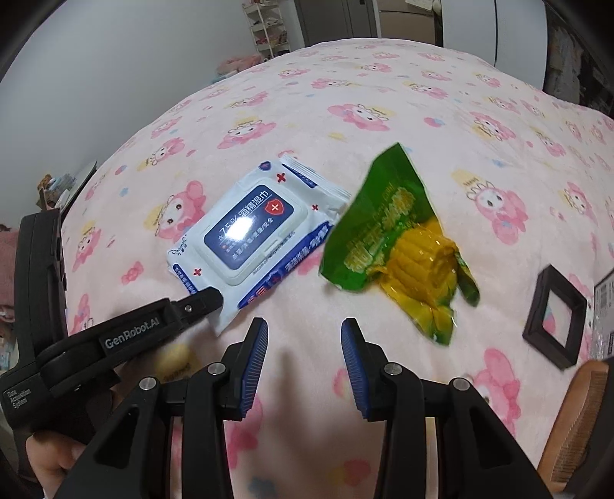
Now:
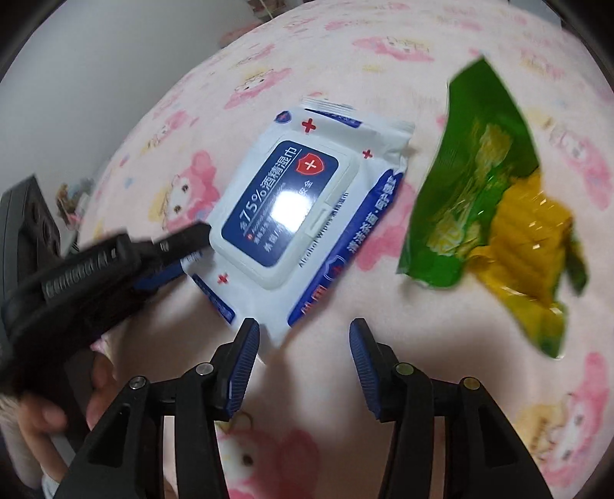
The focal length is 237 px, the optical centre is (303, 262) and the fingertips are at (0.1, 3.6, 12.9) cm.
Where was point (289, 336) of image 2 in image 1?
[239, 316]
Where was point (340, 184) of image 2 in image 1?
[291, 225]
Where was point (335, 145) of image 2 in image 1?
[295, 197]
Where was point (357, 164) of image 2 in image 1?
[306, 213]
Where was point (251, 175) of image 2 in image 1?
[232, 204]
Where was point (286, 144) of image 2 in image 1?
[262, 187]
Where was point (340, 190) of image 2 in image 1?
[290, 229]
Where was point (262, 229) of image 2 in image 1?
[233, 243]
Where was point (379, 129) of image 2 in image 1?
[327, 193]
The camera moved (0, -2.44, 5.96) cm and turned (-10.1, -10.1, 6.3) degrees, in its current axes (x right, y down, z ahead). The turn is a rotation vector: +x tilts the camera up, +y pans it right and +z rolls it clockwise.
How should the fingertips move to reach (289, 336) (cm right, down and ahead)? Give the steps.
In image 1: (239, 316)
Lens distortion: small
With the camera's turn undone = (239, 316) rotated by (10.1, 10.1, -6.3) degrees = (287, 276)
Disparity in y = 276 - 336 = -60 px
Pixels from centre = 276 - 262 = 14 px
Depth = (focal length * move down - pixels from centre * move ahead) / disparity = (237 * (-2.44) - 14 * 5.96) / (-60) = (-578.28 - 83.44) / (-60) = -661.72 / (-60) = 11.0 cm
Right of the camera = (x - centre x) * depth / focal length = (289 - 303) * 11.0 / 237 = -0.6 cm
Down from the camera = (y - centre y) * depth / focal length = (336 - 262) * 11.0 / 237 = 3.4 cm
From the fingertips = (right, down, depth) - fingertips = (-0.6, 3.4, 11.0) - (0.1, 3.6, 12.9) = (-0.7, -0.2, -1.9) cm
Between the fingers? yes
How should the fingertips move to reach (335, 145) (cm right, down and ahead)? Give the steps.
In image 1: (295, 197)
Lens distortion: small
With the camera's turn undone = (295, 197) rotated by (10.1, 10.1, -6.3) degrees = (328, 148)
Disparity in x = 328 - 335 = -7 px, too small to triangulate
Depth: about 12.7 cm
Right of the camera: about 1.9 cm
Down from the camera: about -6.9 cm
From the fingertips = (right, down, depth) - fingertips = (1.9, -6.9, 12.7) - (0.1, 3.6, 12.9) = (1.8, -10.5, -0.2) cm
Between the fingers? no
